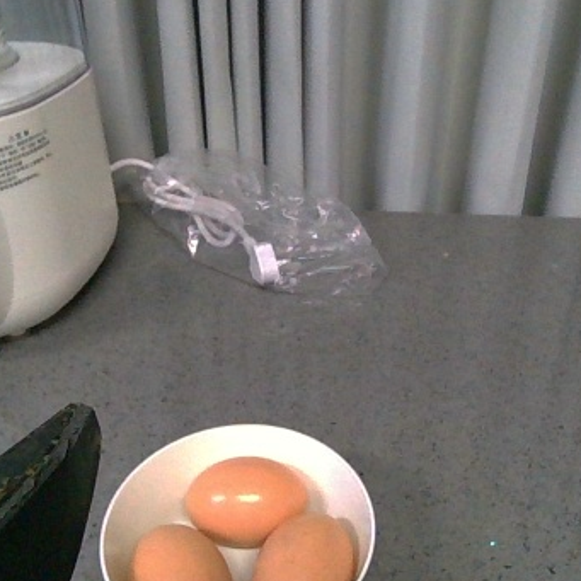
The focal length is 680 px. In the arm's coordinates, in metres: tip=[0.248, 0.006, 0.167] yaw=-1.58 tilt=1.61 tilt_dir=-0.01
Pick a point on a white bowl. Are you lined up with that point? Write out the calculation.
White bowl: pixel (149, 496)
Where the gripper would land if lowered vertically: below the picture
Gap right in the picture ~ -0.089 m
Gap up in the picture ~ 0.157 m
Picture right, in the arm's axes = (cos(yaw), sin(yaw)) = (cos(-1.58), sin(-1.58)) = (-0.009, -1.000)
Picture up, in the arm's axes = (-sin(yaw), cos(yaw)) = (1.000, -0.009)
Move = gap right * picture right + gap up * picture up = -0.089 * (-0.009, -1.000) + 0.157 * (1.000, -0.009) = (0.158, 0.088) m
Target = tip + move = (0.248, 0.006) + (0.158, 0.088) = (0.406, 0.094) m
Length of the move = sqrt(0.158**2 + 0.088**2) = 0.181 m
Lined up (within 0.02 m)? 0.181 >= 0.02, so no
